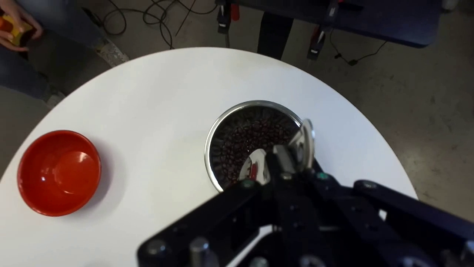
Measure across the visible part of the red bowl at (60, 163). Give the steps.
Actual span ≈ 16.2 cm
Edge pixels: (59, 130), (59, 216)
Span in the image = 216 - 130 = 86 px
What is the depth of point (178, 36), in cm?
141.7
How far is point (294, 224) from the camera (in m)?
0.089
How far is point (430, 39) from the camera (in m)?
0.493
